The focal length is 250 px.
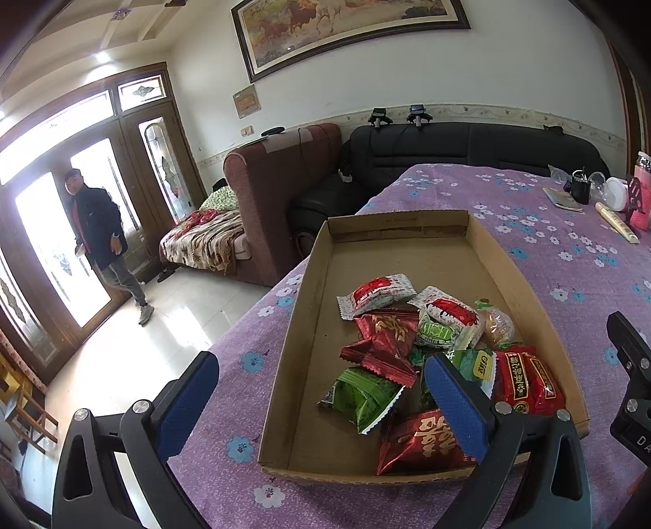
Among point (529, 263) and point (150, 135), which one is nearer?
point (529, 263)

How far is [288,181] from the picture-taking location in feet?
4.388

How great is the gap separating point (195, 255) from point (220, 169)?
1.353m

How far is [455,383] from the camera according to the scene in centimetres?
7.8

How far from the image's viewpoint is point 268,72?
1.587m

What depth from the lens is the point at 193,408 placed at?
0.077m

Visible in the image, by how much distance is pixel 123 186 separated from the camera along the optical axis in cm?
195.8

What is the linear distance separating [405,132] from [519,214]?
4.138 feet

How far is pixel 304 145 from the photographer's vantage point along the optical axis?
137.0 cm

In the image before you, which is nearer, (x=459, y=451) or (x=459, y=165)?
(x=459, y=451)

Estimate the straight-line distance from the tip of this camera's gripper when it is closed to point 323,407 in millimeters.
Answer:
67

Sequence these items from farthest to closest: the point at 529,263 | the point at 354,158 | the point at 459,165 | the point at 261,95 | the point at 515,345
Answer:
the point at 261,95 → the point at 354,158 → the point at 459,165 → the point at 529,263 → the point at 515,345

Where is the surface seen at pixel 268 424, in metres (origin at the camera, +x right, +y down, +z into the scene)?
(-0.032, 0.085, 0.128)

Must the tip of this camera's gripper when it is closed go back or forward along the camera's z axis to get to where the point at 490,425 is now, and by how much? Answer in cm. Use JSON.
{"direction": "back", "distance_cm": 7.8}

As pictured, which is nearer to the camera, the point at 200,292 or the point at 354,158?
the point at 354,158

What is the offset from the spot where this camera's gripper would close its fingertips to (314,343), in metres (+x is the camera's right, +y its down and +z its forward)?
(-0.006, 0.021, 0.086)

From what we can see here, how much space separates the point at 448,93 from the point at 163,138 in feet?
9.838

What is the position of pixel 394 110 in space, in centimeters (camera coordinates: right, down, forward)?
(50.8, -118.6, 138.9)

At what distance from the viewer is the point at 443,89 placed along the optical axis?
113.7 cm

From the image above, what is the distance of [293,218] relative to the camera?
4.555ft

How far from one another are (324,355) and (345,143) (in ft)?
5.703

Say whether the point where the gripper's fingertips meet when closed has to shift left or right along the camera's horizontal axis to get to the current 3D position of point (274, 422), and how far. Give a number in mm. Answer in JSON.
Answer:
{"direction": "left", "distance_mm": 29}

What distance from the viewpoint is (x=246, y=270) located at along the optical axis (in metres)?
1.630

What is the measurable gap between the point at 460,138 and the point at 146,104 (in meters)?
3.260

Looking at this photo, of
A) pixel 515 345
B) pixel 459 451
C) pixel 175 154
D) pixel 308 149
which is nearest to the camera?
pixel 459 451

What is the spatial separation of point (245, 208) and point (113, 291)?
1.998m

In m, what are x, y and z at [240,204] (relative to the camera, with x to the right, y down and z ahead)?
(-0.448, -0.421, 1.287)
